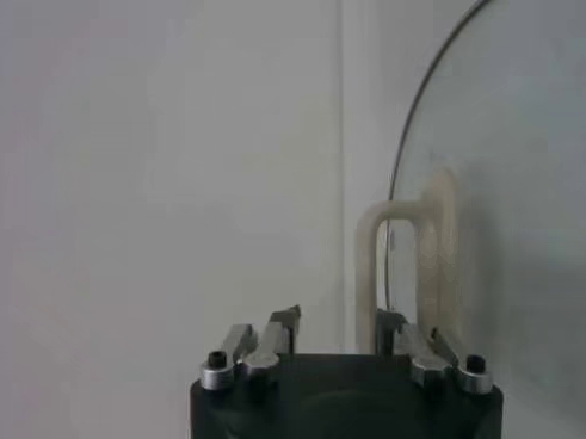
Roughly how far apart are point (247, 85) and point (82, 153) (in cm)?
22.2

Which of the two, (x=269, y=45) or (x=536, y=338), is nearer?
(x=536, y=338)

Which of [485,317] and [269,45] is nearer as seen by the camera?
[485,317]

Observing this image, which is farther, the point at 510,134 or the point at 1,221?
the point at 1,221

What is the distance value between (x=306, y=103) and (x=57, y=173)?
32.2 cm

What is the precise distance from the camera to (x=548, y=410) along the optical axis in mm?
169

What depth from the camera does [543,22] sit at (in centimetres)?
16.7

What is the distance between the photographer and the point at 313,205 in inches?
20.80

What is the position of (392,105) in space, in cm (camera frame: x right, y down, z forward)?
(9.0, -10.2, 34.7)

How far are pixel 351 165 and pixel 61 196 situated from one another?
1.170ft

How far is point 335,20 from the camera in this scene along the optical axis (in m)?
0.525

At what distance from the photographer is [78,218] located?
1.640 ft

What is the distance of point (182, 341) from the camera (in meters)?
0.511

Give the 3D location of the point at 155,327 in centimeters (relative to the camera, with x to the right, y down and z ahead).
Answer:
(-17.2, 13.6, 50.8)

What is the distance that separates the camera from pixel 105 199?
1.651ft

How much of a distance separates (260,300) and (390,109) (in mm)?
298

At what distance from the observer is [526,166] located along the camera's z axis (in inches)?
7.06

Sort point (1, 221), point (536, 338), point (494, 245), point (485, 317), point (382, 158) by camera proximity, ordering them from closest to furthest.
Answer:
1. point (536, 338)
2. point (494, 245)
3. point (485, 317)
4. point (382, 158)
5. point (1, 221)

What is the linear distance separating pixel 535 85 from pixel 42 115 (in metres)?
0.531

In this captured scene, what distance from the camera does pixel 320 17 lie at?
53.1cm

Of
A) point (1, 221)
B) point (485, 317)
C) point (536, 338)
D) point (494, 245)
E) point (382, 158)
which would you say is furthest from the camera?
point (1, 221)

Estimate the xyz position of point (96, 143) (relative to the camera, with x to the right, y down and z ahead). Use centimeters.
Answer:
(-24.3, -9.4, 50.3)

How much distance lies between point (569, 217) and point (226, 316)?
0.433 meters
